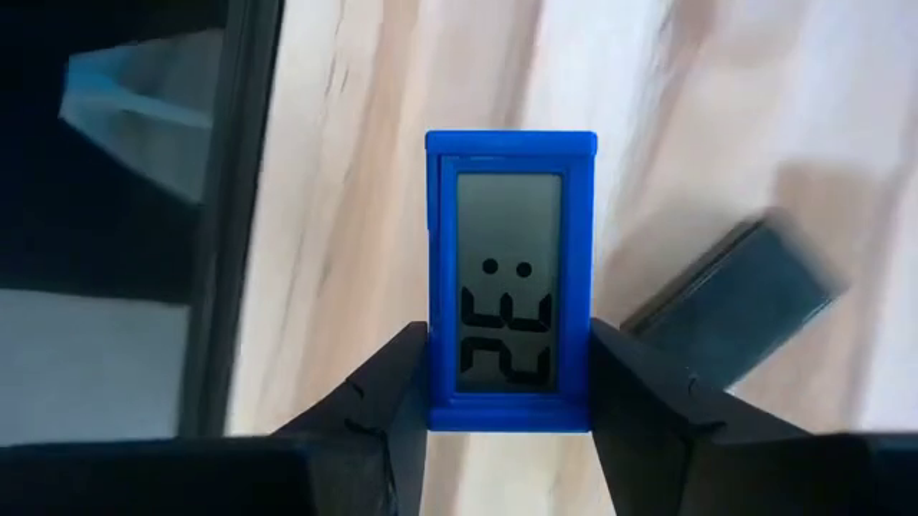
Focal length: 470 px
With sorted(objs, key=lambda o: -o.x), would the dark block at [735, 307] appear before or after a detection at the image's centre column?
Before
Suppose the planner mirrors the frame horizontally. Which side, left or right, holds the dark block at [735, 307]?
Left
